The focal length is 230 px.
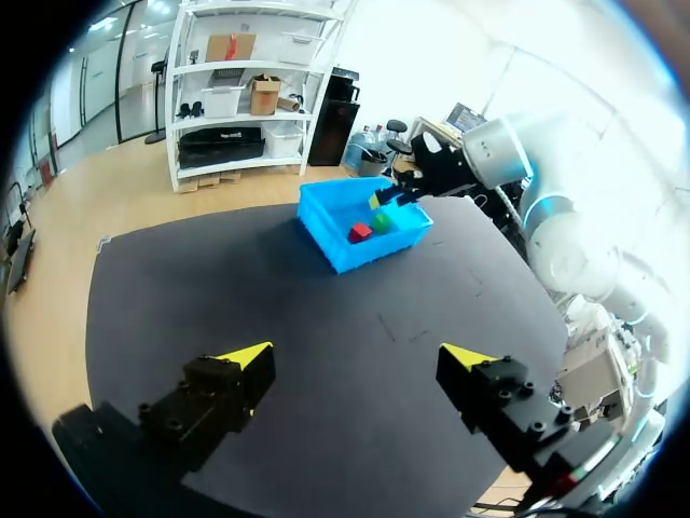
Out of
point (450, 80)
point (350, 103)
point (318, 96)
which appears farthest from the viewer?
point (450, 80)

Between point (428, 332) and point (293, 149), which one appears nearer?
point (428, 332)

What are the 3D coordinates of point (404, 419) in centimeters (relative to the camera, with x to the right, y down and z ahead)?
(6.8, 21.2, 25.3)

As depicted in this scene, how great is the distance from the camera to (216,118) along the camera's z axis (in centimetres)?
105.8

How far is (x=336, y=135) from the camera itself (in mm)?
1832

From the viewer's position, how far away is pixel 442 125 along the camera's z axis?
2328 mm

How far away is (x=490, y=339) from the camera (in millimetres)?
386

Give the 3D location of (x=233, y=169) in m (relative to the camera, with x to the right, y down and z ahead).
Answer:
(-0.984, -0.762, 1.536)

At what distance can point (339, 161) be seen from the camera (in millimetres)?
2086

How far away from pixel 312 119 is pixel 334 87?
0.46 meters

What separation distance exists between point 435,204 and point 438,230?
14.3 cm

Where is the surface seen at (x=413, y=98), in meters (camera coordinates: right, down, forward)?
(0.670, -1.898, 2.041)

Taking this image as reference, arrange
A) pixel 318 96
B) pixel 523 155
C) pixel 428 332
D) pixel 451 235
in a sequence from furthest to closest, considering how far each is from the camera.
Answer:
pixel 318 96 > pixel 451 235 > pixel 428 332 > pixel 523 155

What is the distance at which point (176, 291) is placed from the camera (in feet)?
0.86

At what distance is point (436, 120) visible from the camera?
2385 mm

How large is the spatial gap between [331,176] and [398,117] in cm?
114.7

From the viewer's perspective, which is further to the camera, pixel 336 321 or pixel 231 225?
pixel 231 225

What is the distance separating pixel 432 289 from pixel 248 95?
1752 mm

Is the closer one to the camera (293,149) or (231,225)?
(231,225)

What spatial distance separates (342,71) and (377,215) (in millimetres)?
1881

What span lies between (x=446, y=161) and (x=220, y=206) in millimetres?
1512

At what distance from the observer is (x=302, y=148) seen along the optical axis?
1.74m

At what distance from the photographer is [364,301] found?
0.36 metres
